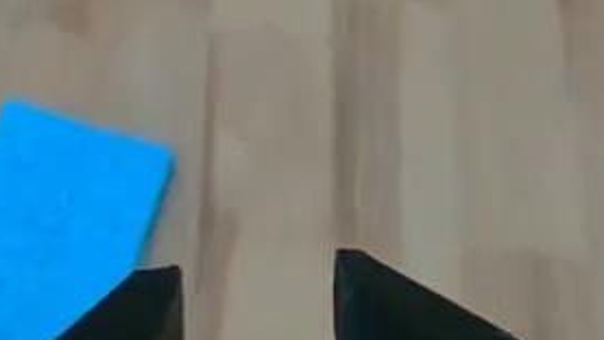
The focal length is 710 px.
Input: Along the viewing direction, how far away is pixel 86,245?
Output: ~215 mm.
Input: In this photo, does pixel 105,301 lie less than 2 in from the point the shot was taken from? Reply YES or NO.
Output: NO.
